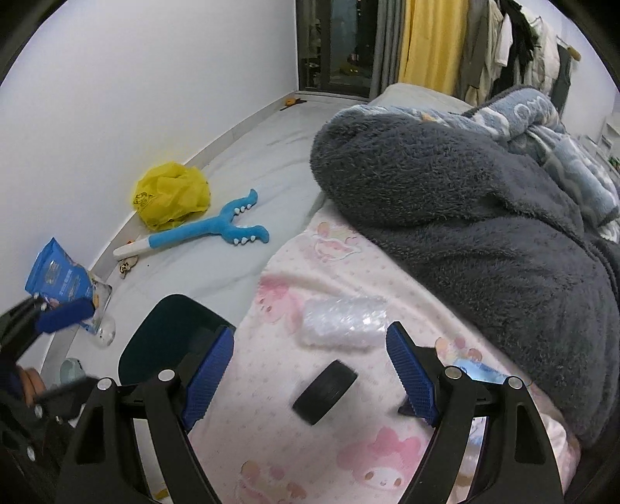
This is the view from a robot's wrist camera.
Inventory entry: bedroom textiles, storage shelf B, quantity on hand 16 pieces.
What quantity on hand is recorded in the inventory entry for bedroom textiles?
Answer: 16 pieces
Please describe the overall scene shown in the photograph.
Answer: The photograph shows a bedroom viewed from above a bed with a pink patterned sheet, on which a small black object and a bubble-wrapped item are lying. A thick dark grey blanket is heaped on the right, while a yellow bag, a blue and white stick-like item and a dark container are on the pale floor to the left. Clothes hang in the background near a yellow curtain.
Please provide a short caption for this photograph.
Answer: A gripper with blue-padded fingers is positioned above a bed in a white-walled room.
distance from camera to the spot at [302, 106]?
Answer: ~1692 millimeters
